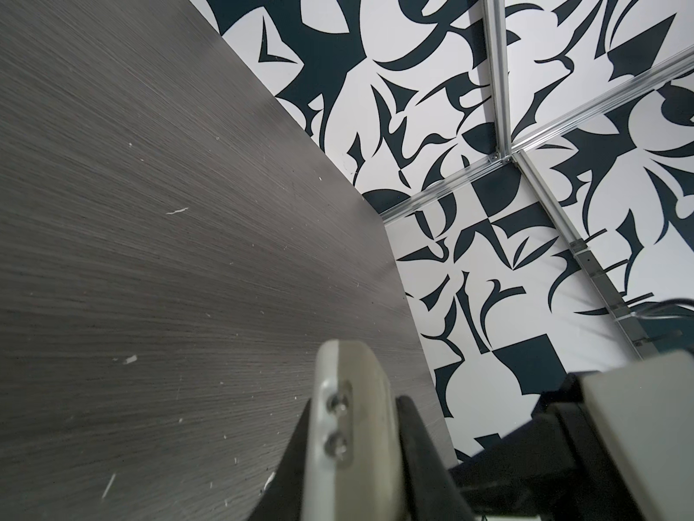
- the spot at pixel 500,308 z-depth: 29.8 inches
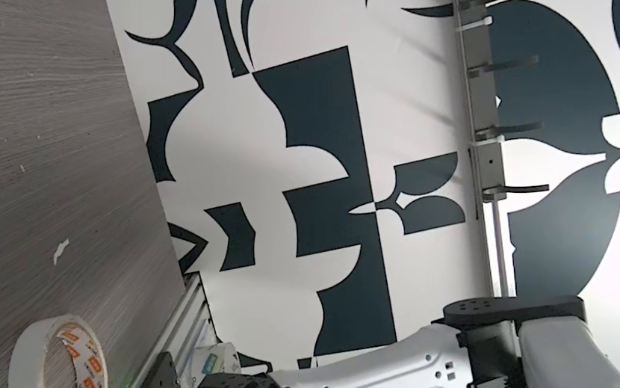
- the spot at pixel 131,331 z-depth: 19.8 inches
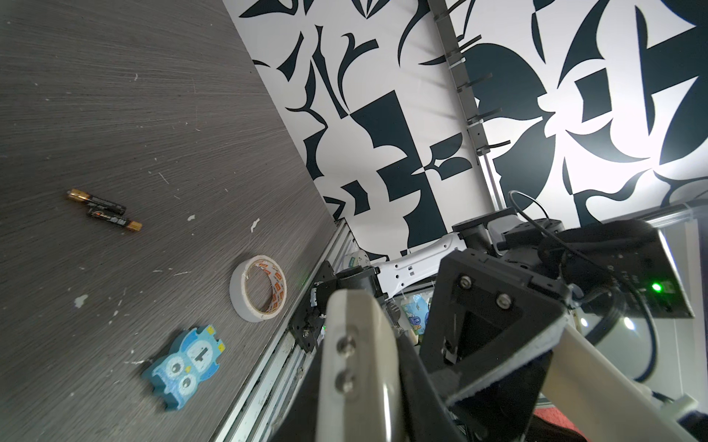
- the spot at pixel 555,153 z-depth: 24.4 inches
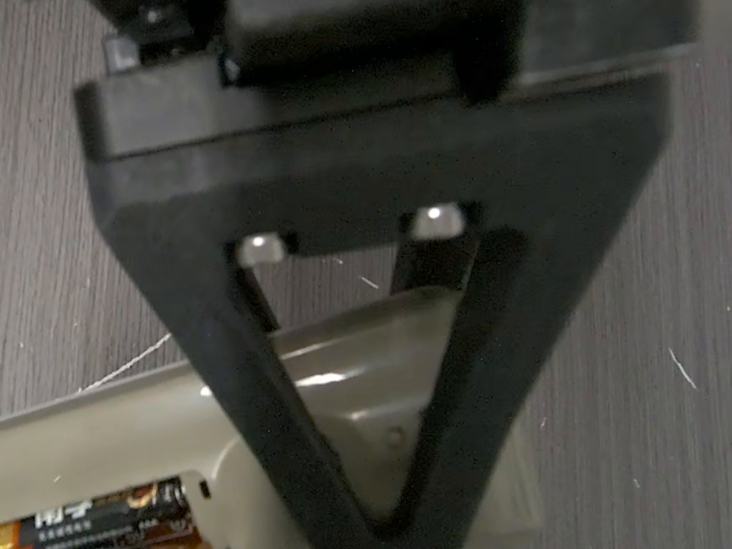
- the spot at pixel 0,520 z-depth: 3.5 inches
